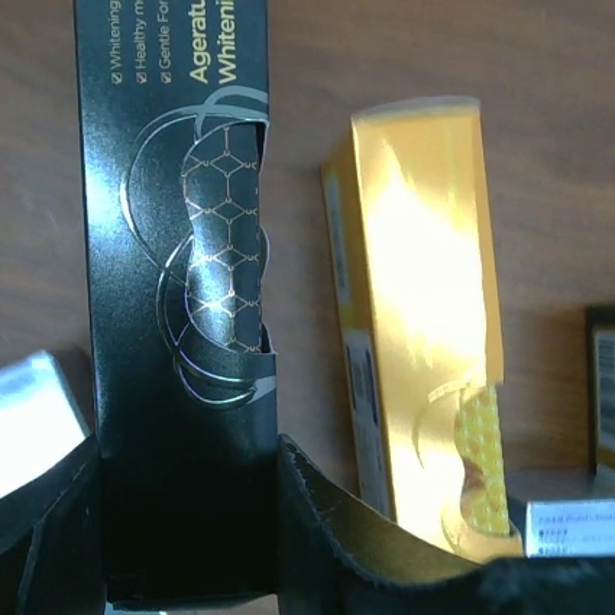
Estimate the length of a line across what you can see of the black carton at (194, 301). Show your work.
Real size ≈ 3.6 cm
Opposite edges: (90, 304), (259, 300)
Apparent size = √((259 - 90)² + (304 - 300)²) = 169 px
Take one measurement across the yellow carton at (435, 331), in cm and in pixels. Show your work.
Real size ≈ 5.0 cm
Opposite edges: (344, 341), (498, 325)
Apparent size = √((498 - 344)² + (341 - 325)²) = 155 px
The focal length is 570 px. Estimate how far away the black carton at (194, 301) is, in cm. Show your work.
Depth = focal length · real size / apparent size = 570 · 3.6 / 169 = 12.1 cm
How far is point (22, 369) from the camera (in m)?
0.173
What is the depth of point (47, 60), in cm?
20.3
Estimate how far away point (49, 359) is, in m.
0.173
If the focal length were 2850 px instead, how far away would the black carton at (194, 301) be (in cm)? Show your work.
Depth = focal length · real size / apparent size = 2850 · 3.6 / 169 = 60.7 cm
